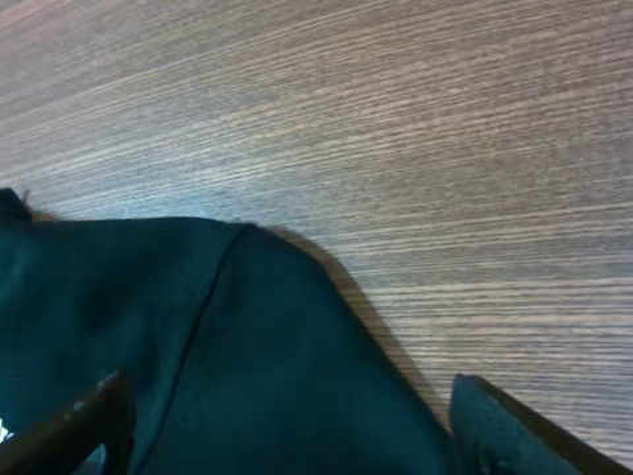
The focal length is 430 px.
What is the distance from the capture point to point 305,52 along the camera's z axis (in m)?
0.207

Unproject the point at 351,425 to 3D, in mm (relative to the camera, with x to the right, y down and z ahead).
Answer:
(13, 70, 159)

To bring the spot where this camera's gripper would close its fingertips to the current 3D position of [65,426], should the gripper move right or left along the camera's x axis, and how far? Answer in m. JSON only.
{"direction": "left", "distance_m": 0.036}

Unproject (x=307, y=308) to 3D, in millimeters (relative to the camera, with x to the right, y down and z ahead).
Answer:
(-4, 29, 174)

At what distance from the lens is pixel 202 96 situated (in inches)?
8.94

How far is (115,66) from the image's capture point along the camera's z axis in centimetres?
25.7

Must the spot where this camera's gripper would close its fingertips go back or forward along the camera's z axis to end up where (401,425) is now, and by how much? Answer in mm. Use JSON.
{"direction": "forward", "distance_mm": 60}

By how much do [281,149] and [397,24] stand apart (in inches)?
3.01

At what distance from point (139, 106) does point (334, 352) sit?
18.0 centimetres

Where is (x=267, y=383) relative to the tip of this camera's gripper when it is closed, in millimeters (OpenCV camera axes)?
(-16, 24, 76)

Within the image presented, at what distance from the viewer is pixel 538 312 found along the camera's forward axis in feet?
0.502

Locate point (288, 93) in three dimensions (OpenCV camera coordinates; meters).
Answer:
(-0.014, -0.070, 0.207)

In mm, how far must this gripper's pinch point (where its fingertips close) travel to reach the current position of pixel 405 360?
82

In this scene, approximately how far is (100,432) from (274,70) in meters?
0.182

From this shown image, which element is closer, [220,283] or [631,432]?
[631,432]

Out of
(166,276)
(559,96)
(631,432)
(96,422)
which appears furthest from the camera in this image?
(166,276)

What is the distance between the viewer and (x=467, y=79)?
17.6 cm

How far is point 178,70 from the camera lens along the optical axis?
236mm

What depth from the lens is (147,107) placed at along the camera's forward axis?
24.1 centimetres

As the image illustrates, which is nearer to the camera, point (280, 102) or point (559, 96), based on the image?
point (559, 96)

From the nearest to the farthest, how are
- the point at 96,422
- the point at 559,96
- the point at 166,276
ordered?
the point at 96,422, the point at 559,96, the point at 166,276

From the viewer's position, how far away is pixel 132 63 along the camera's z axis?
252 mm

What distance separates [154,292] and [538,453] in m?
0.165

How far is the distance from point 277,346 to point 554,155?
12.8 cm

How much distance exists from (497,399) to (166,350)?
0.145 metres

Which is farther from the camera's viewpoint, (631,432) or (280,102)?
(280,102)

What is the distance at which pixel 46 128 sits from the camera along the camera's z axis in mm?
271
